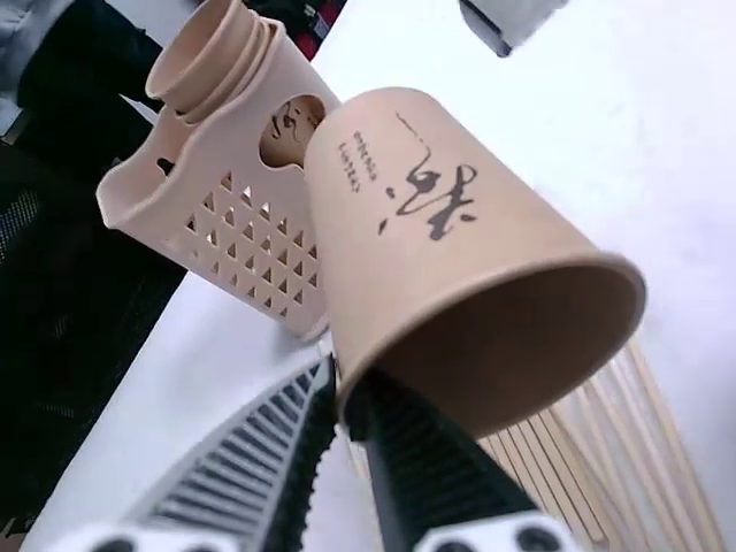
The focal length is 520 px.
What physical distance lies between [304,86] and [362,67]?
10.07 inches

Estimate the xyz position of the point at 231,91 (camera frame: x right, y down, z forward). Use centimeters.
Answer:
(-7.6, -10.3, 28.9)

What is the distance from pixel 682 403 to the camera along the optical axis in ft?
0.799

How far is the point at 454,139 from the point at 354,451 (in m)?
0.256

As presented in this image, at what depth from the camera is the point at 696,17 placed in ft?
1.044

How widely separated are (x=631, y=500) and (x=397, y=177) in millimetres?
200

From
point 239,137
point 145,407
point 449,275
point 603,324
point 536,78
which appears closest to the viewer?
point 449,275

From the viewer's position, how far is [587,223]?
0.309 m

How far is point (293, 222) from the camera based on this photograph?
1.124 feet

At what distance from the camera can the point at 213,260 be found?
1.044 ft

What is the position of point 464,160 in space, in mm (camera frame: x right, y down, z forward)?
(25, -31, 136)

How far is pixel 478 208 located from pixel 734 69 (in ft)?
0.883

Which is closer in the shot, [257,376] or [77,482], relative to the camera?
[257,376]

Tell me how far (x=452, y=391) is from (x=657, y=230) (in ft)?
0.605

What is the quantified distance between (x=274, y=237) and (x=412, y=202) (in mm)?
222

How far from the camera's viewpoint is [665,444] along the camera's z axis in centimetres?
24.0

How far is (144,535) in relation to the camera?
7.4 cm

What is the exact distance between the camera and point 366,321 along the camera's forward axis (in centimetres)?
11.6

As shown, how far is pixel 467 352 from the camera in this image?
6.76 inches

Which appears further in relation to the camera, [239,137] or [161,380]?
[161,380]

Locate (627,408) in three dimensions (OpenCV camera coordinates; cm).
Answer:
(12.7, 6.5, 25.6)

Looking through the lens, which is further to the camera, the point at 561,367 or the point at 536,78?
the point at 536,78

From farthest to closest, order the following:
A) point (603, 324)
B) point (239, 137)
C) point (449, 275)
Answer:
1. point (239, 137)
2. point (603, 324)
3. point (449, 275)
